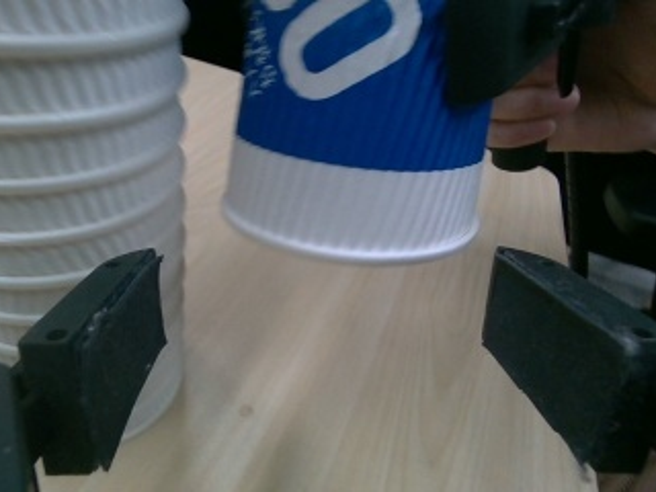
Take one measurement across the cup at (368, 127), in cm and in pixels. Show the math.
Actual size ≈ 6.0 cm
Edge pixels: (241, 114), (484, 140)
Apparent size = √((484 − 241)² + (140 − 114)²) = 244 px
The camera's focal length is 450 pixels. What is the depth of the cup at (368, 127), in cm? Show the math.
Distance from the camera = focal length × actual size ÷ apparent size = 450 × 6.0 ÷ 244 = 11.1 cm
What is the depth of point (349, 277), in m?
0.280
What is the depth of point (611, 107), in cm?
20.0
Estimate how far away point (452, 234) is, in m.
0.113
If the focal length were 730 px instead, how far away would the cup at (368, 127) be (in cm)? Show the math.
Distance from the camera = focal length × actual size ÷ apparent size = 730 × 6.0 ÷ 244 = 18.0 cm
